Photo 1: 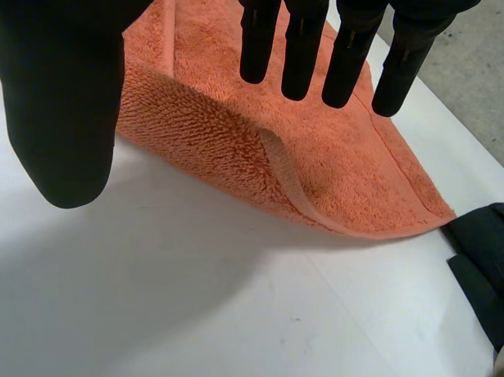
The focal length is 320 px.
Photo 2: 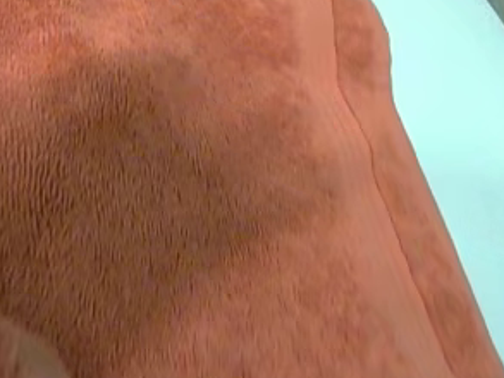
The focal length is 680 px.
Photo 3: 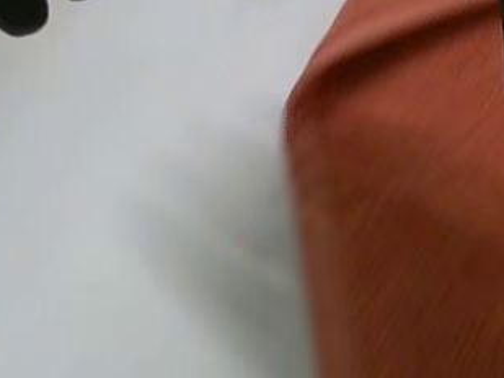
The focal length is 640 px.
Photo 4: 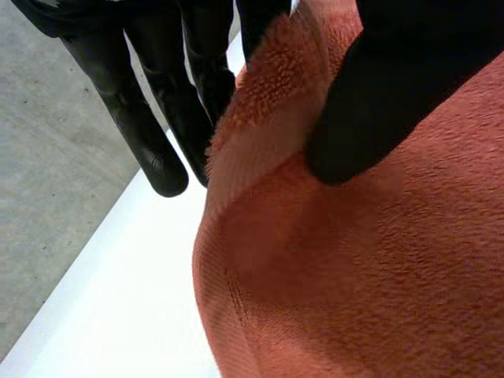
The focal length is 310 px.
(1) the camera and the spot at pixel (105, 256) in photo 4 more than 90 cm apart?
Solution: no
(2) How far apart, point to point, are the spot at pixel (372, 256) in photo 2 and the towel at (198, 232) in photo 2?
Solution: 9.7 cm
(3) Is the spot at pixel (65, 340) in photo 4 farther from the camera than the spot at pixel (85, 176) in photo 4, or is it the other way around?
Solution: the spot at pixel (85, 176) in photo 4
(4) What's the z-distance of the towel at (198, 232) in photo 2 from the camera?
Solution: 24.8 cm
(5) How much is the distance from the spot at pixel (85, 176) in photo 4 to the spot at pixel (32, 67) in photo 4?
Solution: 18.9 cm
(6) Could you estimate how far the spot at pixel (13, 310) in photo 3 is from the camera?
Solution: 40.6 cm
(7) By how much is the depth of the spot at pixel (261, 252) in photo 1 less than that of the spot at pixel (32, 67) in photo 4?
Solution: 32.1 cm
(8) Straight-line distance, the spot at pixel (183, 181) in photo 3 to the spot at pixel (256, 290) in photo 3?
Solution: 9.3 cm
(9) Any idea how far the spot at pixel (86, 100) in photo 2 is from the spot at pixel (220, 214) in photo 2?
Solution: 6.6 cm
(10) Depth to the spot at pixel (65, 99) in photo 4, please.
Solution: 51.8 cm
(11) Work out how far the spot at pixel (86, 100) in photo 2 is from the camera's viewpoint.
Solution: 23.8 cm
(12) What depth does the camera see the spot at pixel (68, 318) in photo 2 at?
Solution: 20.2 cm
